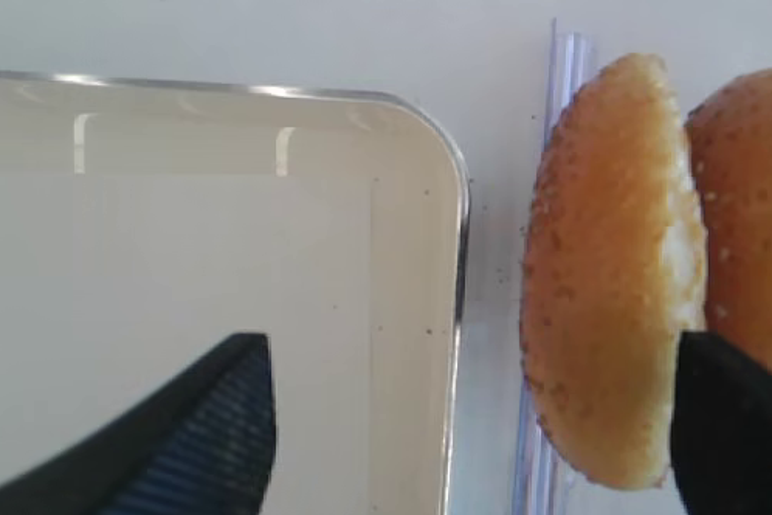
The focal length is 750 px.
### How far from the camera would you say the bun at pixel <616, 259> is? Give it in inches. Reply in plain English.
Around 5.1 in.

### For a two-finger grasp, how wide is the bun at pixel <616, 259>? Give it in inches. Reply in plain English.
About 1.4 in, judging by the image.

